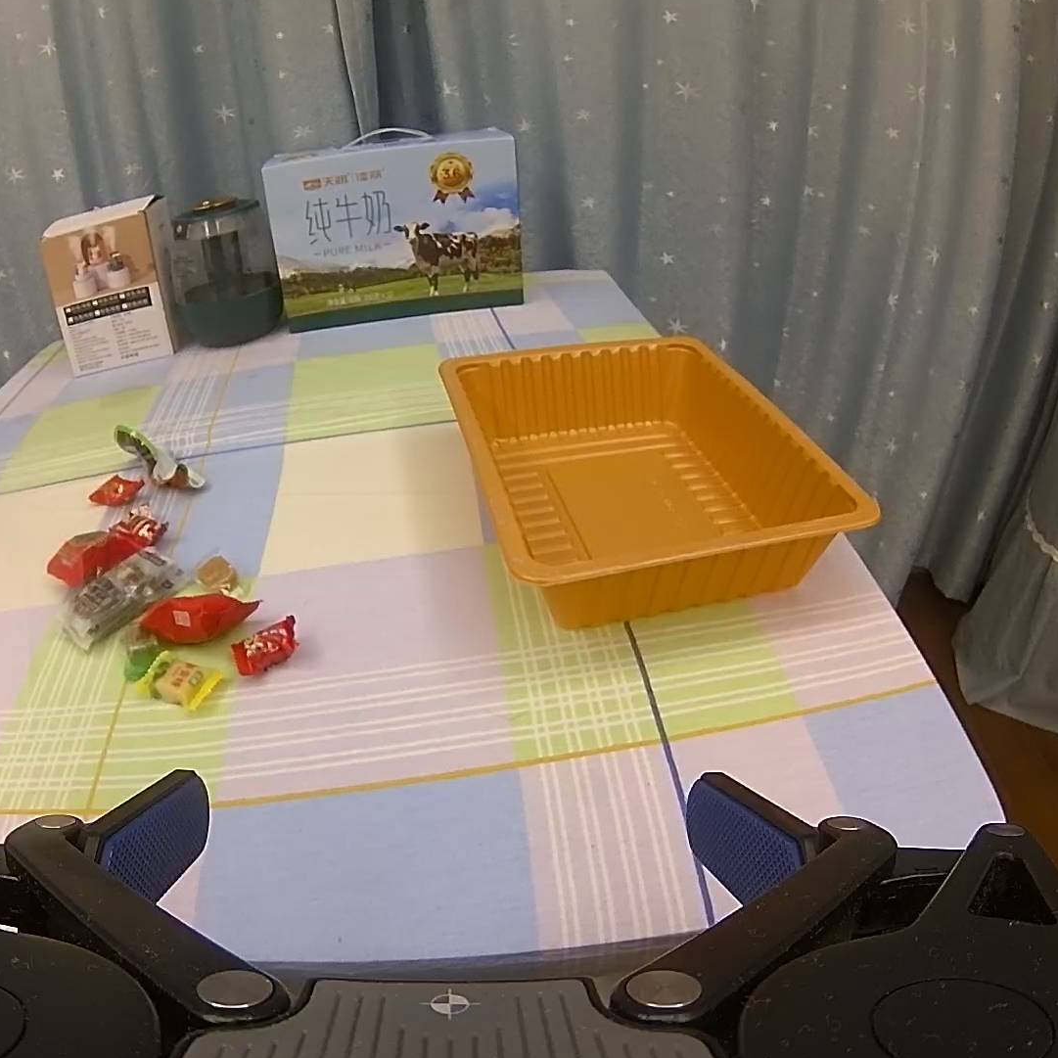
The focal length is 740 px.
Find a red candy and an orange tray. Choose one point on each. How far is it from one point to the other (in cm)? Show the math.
Red candy: pixel (273, 643), depth ≈ 39.6 cm
Orange tray: pixel (643, 480), depth ≈ 51.3 cm
Difference in the image plane ≈ 26.2 cm
Depth difference = 51.3 - 39.6 = 11.7 cm
Total distance = sqrt(difference in the image plane^2 + depth difference^2) = sqrt(26.2^2 + 11.7^2) = 28.7 cm
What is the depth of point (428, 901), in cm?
29.2
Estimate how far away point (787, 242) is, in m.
0.993
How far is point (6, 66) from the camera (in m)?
0.666
